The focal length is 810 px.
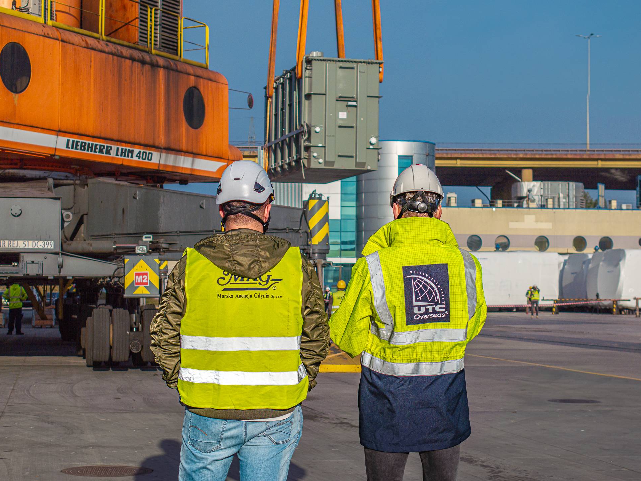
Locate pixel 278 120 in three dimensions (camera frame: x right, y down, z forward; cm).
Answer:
(-99, -286, 1938)

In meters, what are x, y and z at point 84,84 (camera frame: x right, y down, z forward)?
(-3.68, -2.43, 12.68)

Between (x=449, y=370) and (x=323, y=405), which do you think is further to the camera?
(x=323, y=405)

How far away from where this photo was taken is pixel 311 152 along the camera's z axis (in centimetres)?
1736

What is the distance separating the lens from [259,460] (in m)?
3.32

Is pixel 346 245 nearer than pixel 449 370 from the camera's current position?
No

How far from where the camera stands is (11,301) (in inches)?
1000

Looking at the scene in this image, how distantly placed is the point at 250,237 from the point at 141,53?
11.0 metres

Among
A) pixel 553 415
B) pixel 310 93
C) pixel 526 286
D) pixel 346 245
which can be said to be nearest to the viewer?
pixel 553 415

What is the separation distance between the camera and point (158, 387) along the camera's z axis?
12.1 meters

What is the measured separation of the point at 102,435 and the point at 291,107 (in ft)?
37.5

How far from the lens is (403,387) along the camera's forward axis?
3.72m

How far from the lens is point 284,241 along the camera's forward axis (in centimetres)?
354

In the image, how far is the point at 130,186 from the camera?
13.4 m

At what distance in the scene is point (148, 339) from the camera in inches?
562

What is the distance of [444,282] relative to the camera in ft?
12.7

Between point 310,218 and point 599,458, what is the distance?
8.61 metres

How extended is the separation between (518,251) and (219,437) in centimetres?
4629

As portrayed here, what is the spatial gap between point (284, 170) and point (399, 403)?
1516 cm

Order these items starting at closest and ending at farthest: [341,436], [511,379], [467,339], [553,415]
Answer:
[467,339] < [341,436] < [553,415] < [511,379]

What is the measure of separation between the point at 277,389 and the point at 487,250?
2328 inches

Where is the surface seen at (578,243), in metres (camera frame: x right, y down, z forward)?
(19.79, 0.19, 62.29)

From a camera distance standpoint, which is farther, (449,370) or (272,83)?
(272,83)
